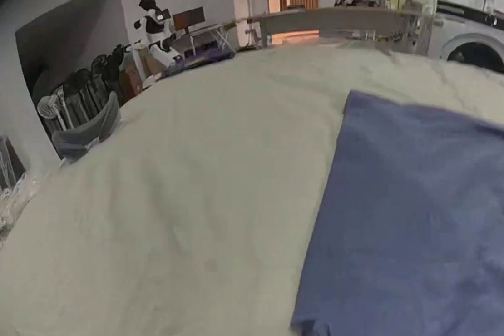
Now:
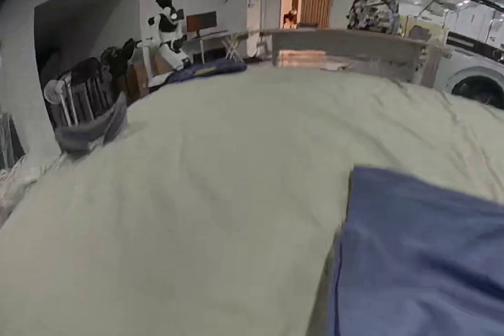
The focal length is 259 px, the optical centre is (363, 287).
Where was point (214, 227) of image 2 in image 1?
[206, 195]
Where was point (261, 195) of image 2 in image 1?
[249, 162]
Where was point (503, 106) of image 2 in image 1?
[500, 70]
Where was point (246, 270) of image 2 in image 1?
[235, 229]
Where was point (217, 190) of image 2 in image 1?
[208, 164]
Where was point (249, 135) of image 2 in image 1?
[238, 113]
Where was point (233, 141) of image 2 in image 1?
[223, 121]
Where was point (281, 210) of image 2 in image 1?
[268, 173]
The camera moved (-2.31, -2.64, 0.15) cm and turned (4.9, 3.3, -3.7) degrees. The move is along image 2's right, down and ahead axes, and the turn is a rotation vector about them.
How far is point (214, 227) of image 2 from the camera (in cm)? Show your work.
Same point in image 1: (206, 195)
Lens distortion: too large to triangulate
Estimated depth: about 21.2 cm
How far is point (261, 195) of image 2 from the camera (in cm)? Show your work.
Same point in image 1: (249, 162)
Lens distortion: too large to triangulate
Estimated depth: about 24.4 cm
